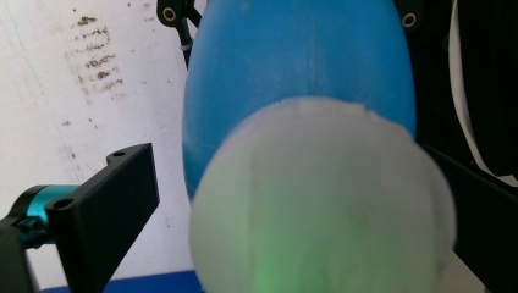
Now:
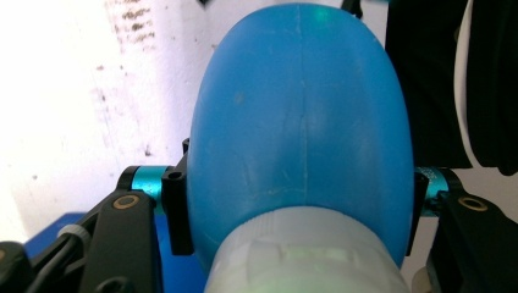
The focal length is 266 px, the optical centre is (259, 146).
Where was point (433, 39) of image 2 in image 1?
[422, 51]
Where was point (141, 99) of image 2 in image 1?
hidden
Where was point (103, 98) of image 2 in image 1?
[72, 155]
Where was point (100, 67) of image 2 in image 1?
[67, 122]
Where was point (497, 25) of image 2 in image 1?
[488, 29]
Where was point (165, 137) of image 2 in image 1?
hidden
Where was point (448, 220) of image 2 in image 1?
on the gripper
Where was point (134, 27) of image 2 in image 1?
[100, 75]
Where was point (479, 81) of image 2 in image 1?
[478, 88]
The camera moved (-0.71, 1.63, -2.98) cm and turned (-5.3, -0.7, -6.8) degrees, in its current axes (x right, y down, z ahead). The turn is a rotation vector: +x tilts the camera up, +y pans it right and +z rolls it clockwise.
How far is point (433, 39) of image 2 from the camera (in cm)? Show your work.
Same point in image 1: (422, 51)
Lens distortion: small
With the camera's turn undone = (422, 51) rotated by (5.3, 0.7, 6.8) degrees = (444, 43)
Shift in x = 444 − 433 = 11 px
Pixels from centre = 444 − 259 = 185 px
Depth = (focal length × move right − pixels from centre × move ahead) ÷ shift = (266 × (-0.71) − 185 × (-2.98)) ÷ 11 = (-188.86 − (-551.3)) ÷ 11 = 362.44 ÷ 11 = 32.9 cm
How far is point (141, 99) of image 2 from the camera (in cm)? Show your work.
Same point in image 1: hidden, so can't triangulate
Depth ≈ 28.6 cm
